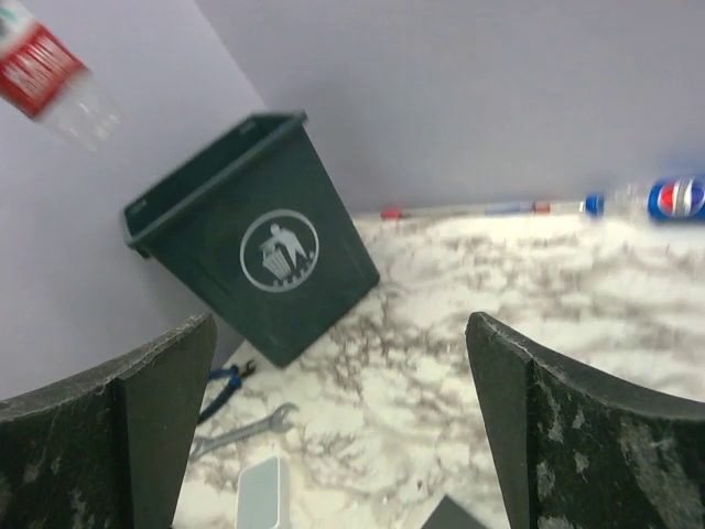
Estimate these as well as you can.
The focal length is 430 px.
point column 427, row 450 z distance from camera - 527 mm
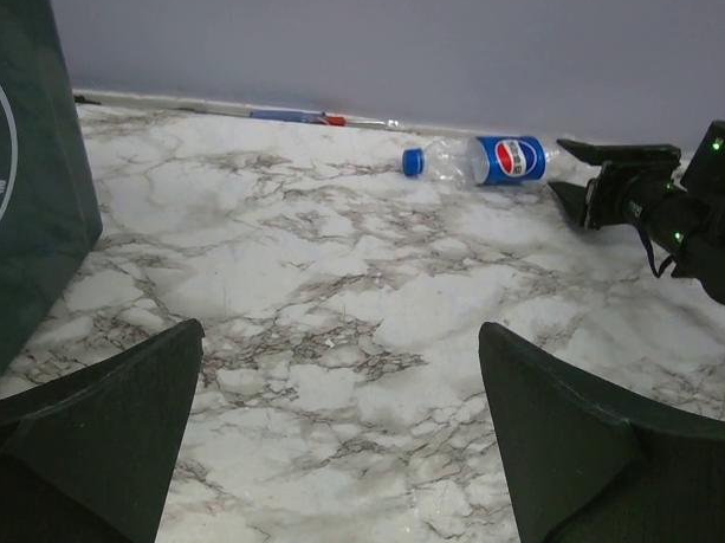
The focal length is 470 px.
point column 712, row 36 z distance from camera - 583 mm
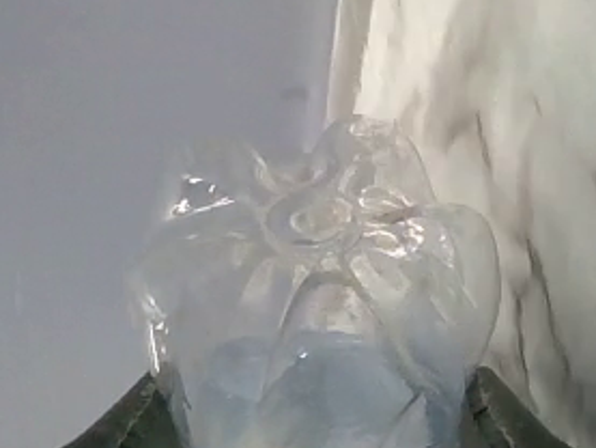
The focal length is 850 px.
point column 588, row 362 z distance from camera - 130 mm
